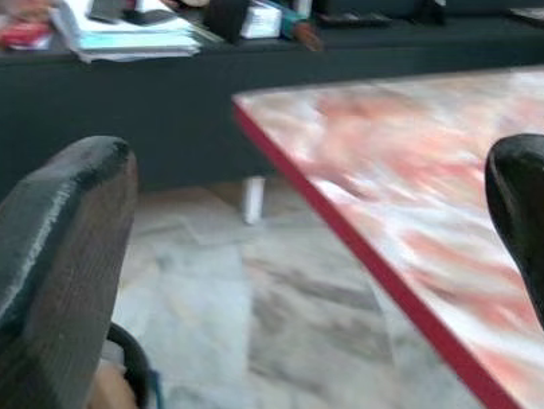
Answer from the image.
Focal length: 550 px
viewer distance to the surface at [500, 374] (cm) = 23.0
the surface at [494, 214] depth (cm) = 10.4
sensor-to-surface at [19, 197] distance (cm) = 6.9
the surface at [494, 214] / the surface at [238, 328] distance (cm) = 112.8
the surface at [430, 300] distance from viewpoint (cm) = 26.5
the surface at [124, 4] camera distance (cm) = 99.2
